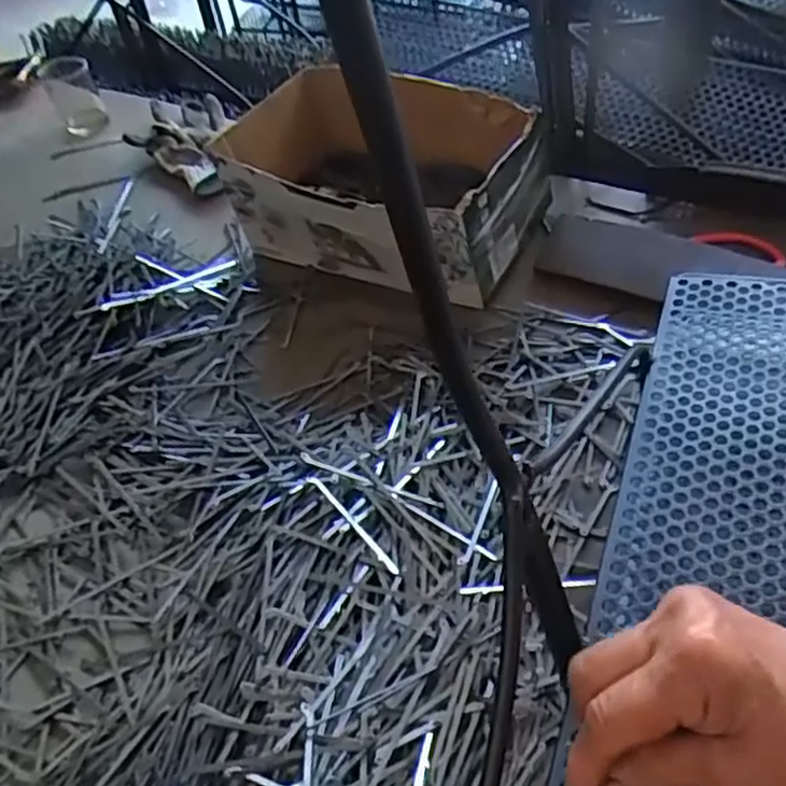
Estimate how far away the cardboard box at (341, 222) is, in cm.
73.8
